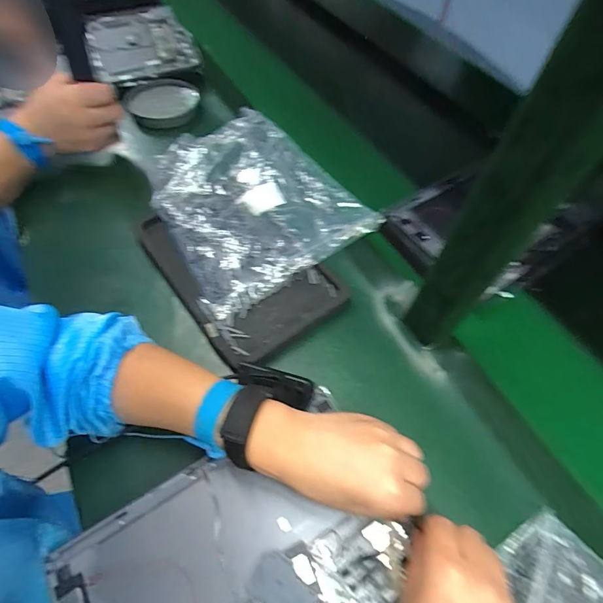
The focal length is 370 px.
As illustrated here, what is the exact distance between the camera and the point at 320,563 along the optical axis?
288 millimetres

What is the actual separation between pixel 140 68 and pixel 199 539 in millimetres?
701

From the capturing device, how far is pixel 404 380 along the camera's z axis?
384 millimetres

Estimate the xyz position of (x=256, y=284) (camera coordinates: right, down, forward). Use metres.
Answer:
(-0.050, -0.019, 0.418)

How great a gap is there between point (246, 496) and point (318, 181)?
382 mm

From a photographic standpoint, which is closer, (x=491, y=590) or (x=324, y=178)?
(x=491, y=590)

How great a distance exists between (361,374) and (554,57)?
11.33 inches

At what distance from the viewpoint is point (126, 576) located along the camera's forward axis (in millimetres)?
284

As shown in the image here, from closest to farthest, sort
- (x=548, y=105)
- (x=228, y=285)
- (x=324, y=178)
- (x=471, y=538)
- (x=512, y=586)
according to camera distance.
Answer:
(x=548, y=105)
(x=471, y=538)
(x=512, y=586)
(x=228, y=285)
(x=324, y=178)

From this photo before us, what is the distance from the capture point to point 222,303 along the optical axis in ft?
1.34

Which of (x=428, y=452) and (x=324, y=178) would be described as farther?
(x=324, y=178)

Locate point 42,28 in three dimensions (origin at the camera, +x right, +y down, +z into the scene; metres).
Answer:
(-0.374, -0.394, 0.539)

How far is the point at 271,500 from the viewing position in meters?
0.32

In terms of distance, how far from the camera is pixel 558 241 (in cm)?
48.2

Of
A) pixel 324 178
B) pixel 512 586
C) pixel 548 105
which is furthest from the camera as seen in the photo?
pixel 324 178

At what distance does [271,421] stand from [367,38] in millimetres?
905

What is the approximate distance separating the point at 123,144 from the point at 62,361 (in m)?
0.42

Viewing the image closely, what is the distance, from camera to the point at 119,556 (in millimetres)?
290

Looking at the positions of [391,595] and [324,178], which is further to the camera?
[324,178]

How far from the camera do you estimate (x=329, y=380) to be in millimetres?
383

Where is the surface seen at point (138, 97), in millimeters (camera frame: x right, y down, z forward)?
(-262, -328, 600)

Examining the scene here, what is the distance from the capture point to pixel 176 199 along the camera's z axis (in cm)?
46.9

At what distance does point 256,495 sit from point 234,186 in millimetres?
373
